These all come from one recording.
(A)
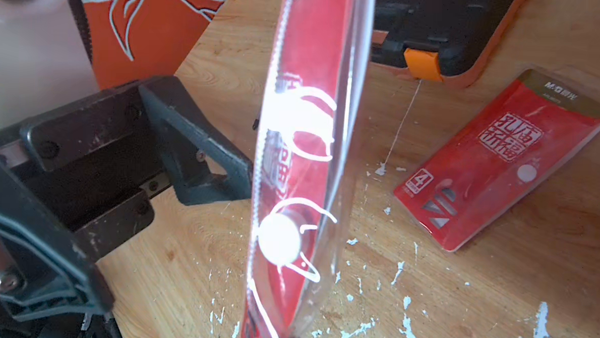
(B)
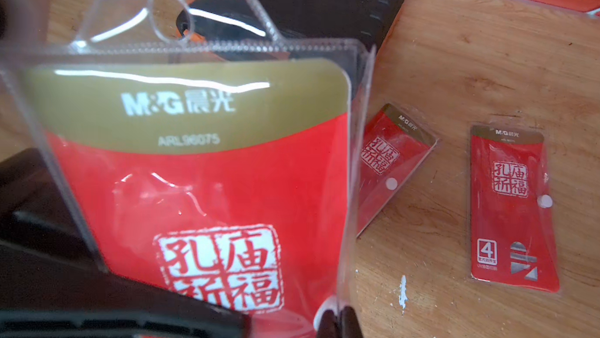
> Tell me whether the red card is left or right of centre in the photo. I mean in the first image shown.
Right
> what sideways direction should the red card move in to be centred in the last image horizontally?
Left
